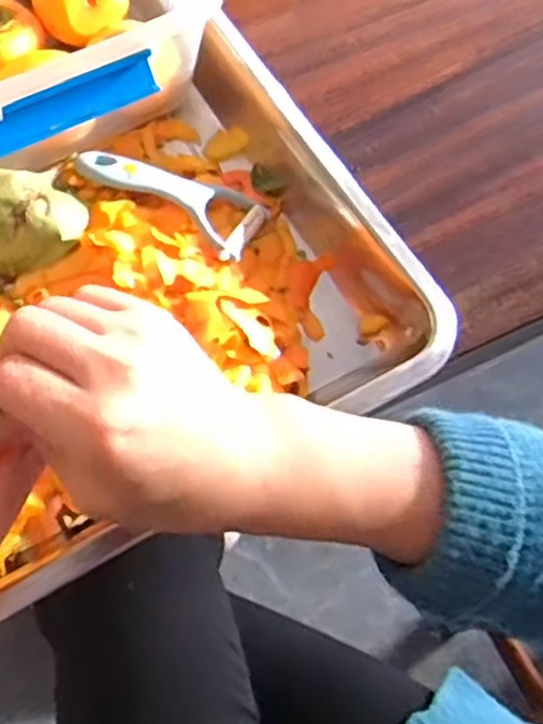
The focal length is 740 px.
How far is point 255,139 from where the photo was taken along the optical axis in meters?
0.464

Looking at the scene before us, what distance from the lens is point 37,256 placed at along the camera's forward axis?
407 millimetres

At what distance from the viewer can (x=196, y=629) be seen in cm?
53.8

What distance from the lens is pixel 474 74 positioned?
0.545 m

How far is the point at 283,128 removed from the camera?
44.6 cm

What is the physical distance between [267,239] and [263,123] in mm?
77

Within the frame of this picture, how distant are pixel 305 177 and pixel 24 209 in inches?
6.77

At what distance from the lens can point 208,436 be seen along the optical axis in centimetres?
28.2

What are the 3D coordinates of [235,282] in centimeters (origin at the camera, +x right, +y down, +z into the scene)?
(-2.1, -4.7, 41.7)

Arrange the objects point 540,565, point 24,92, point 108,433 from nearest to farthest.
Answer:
point 108,433
point 540,565
point 24,92

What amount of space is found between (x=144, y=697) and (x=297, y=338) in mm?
247

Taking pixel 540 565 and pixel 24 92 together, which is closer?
pixel 540 565

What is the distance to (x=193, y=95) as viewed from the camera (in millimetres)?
485

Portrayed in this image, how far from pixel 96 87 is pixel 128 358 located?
7.70 inches

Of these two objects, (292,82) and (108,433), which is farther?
(292,82)

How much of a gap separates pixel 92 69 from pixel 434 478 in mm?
264

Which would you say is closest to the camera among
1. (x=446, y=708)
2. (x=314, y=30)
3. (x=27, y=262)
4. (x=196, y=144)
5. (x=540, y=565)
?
(x=540, y=565)

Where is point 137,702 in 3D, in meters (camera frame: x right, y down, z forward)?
(-0.086, 0.200, 0.500)

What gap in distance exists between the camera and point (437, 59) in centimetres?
54.2

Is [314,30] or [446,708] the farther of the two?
[446,708]

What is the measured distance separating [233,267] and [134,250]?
5.8 cm

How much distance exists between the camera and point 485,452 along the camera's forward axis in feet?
1.060

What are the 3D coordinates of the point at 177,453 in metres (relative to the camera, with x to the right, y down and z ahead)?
(-0.034, 0.030, 0.271)
